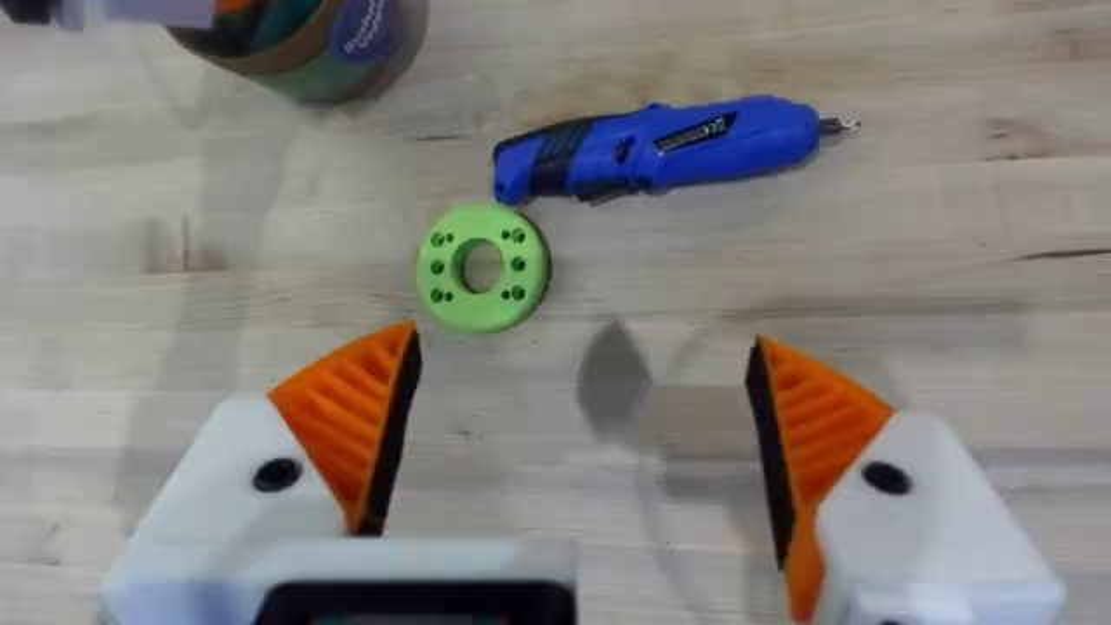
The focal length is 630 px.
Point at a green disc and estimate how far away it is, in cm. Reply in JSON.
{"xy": [488, 311], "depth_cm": 42.1}
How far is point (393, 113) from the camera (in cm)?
47.1
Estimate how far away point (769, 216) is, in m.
0.407
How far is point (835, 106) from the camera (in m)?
0.404
